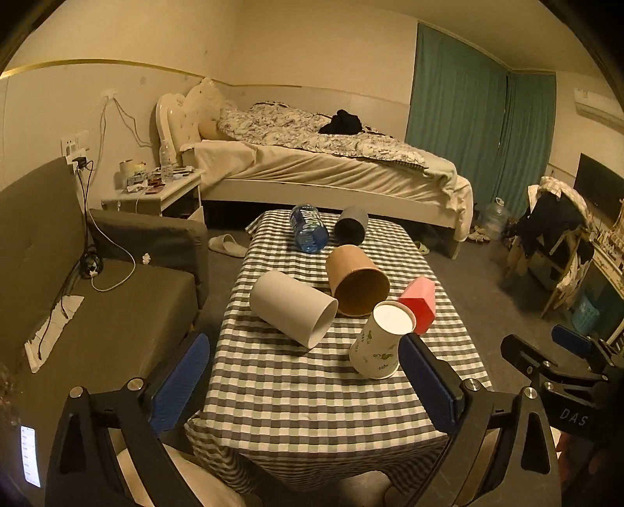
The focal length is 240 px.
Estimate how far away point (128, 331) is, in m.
0.495
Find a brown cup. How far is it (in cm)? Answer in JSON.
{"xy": [358, 284], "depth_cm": 39.7}
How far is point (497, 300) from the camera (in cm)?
123.0
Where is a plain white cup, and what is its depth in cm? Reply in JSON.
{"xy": [300, 310], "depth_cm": 27.8}
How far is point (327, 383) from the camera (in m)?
0.261
